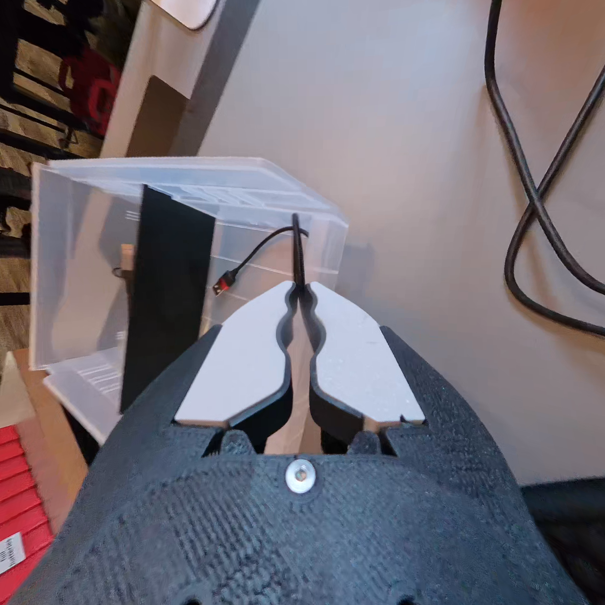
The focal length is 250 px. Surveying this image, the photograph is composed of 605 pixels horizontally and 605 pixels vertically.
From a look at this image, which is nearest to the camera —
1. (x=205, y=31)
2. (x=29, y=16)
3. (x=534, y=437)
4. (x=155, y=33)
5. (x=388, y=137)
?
(x=534, y=437)

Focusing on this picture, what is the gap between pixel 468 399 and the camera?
166 millimetres

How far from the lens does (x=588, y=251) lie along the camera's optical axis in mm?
136

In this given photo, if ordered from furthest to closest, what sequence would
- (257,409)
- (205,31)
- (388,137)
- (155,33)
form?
(155,33)
(205,31)
(388,137)
(257,409)

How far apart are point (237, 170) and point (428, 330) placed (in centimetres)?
15.4

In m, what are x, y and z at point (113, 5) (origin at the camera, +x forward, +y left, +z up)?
(1.512, 1.123, 1.771)

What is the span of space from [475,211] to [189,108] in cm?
30.7

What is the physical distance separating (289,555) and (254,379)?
4.0cm

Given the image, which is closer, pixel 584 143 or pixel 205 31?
pixel 584 143

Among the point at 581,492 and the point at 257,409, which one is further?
the point at 581,492

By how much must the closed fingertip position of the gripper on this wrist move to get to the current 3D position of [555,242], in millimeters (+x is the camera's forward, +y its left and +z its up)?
(-15, -130, 22)

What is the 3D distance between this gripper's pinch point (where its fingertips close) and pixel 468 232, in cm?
11.3

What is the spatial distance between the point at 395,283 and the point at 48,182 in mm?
335

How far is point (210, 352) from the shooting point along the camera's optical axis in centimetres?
8.4

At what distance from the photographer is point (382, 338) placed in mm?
90

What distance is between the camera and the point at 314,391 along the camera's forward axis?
72mm

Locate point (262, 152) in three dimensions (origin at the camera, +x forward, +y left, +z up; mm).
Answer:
(237, 38, 139)

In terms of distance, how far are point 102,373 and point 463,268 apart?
0.355 m

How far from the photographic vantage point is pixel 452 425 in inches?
2.48

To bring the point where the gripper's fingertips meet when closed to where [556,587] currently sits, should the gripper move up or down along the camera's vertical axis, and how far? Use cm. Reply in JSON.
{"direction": "down", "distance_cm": 5.4}

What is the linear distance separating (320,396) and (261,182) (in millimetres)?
110

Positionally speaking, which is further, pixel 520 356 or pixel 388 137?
pixel 388 137

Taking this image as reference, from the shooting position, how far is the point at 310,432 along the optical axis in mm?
225

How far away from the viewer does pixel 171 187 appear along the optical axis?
187 millimetres

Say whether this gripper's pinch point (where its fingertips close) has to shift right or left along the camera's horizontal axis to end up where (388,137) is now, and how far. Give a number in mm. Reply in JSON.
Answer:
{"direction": "right", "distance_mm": 62}

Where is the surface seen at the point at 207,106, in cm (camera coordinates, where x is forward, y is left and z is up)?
(26.7, 10.0, 20.7)

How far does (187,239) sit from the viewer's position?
0.238 metres
